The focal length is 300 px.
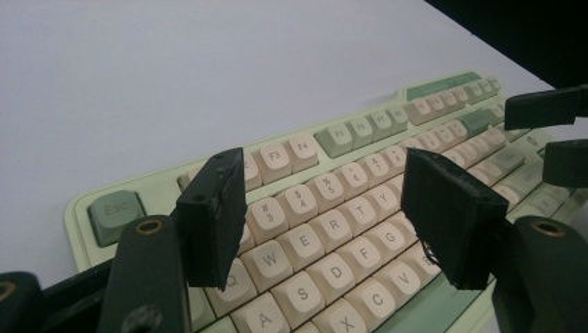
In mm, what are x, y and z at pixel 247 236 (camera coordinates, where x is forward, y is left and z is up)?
(129, 20, -30)

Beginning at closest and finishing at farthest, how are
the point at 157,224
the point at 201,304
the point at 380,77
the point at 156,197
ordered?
1. the point at 157,224
2. the point at 201,304
3. the point at 156,197
4. the point at 380,77

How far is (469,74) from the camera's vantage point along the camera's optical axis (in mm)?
304

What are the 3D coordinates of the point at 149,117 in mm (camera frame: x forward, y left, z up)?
(203, 98, 33)

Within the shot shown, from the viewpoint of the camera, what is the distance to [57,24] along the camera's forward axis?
241 millimetres

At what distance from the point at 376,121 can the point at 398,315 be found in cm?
11.6

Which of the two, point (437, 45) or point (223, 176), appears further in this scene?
point (437, 45)

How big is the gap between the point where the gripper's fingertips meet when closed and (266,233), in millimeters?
42

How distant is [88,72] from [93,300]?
0.210 meters

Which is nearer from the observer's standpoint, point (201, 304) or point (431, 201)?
point (431, 201)

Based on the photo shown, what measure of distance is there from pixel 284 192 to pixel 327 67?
0.196 m

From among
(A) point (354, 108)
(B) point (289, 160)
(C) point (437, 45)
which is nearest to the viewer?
(B) point (289, 160)

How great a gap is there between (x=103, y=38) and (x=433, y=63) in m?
0.355

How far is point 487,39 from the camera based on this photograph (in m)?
0.530

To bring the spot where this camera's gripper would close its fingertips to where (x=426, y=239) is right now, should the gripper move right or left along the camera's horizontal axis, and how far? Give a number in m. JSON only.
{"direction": "right", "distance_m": 0.029}

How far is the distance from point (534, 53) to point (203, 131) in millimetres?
569

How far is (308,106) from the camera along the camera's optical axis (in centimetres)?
25.5

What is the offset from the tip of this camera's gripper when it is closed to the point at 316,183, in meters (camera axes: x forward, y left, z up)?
(0.044, -0.002, -0.007)

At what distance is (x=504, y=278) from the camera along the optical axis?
6.6cm

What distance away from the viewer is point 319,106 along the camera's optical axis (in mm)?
259

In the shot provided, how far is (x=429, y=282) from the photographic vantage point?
146 mm

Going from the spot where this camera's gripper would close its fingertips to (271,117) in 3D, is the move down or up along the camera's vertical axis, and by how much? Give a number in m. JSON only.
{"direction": "up", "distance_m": 0.040}

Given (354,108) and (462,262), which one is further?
(354,108)

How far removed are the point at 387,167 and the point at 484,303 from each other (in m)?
0.084

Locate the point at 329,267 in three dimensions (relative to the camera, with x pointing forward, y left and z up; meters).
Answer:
(0.134, -0.016, -0.045)

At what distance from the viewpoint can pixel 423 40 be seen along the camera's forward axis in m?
0.410

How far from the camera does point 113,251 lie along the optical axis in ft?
0.383
